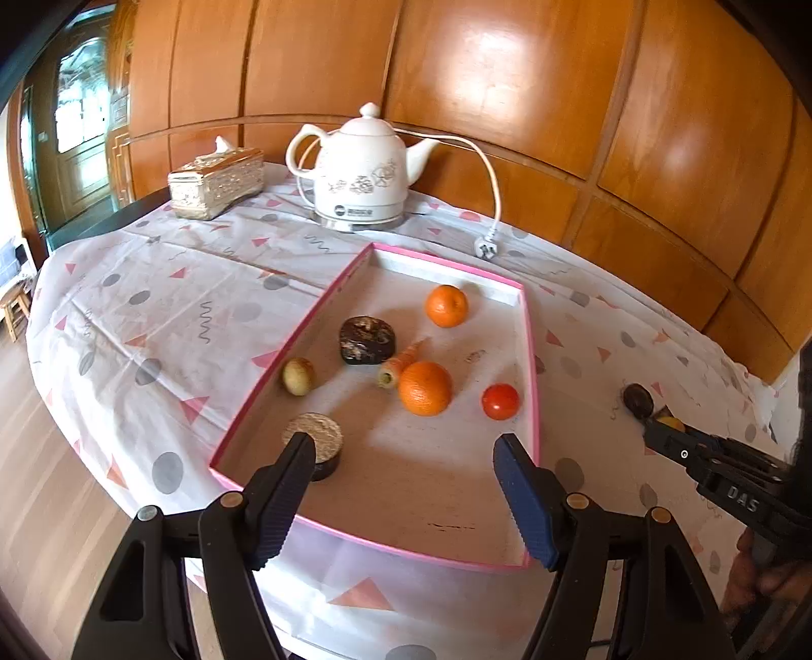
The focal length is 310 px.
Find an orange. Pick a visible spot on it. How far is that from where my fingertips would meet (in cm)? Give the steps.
Where the fingertips would meet: pixel (402, 435), depth ≈ 13.1 cm
Orange: pixel (424, 388), depth ≈ 20.3 cm
Ahead = object depth − fingertip depth = 20.3 − 13.1 = 7.2 cm
Right of the fingertips ≈ 1.4 cm
Down from the fingertips ≈ -1.2 cm
Total distance = √(ahead² + right² + down²) = √(7.2² + 1.4² + (-1.2)²) = 7.4 cm
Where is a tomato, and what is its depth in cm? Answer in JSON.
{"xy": [500, 399], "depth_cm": 21.9}
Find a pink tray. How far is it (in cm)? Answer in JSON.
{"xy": [412, 487], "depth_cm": 18.4}
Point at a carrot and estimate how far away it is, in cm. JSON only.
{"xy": [390, 372], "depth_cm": 22.2}
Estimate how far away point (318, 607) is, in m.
0.126
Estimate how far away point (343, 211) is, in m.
0.414
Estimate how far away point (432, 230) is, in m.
0.468
